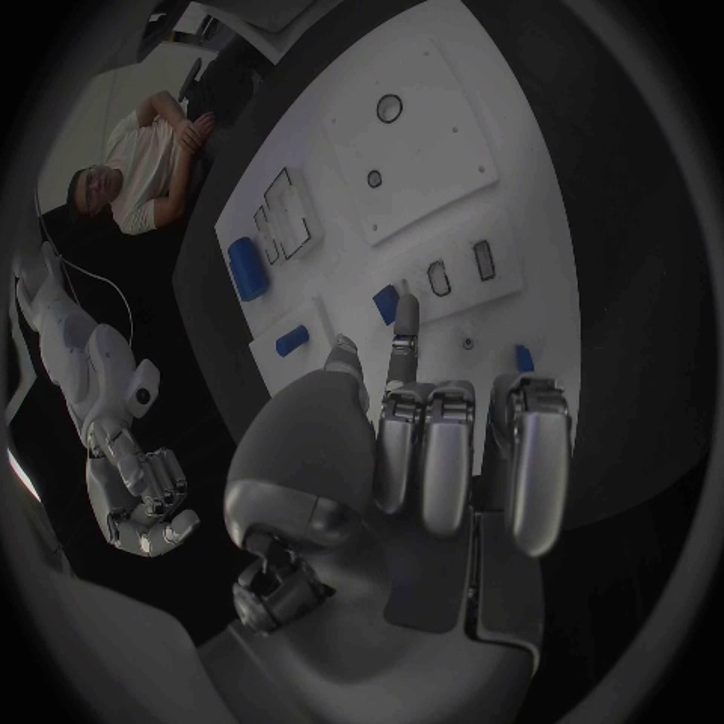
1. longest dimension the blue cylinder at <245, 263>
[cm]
around 6.1 cm
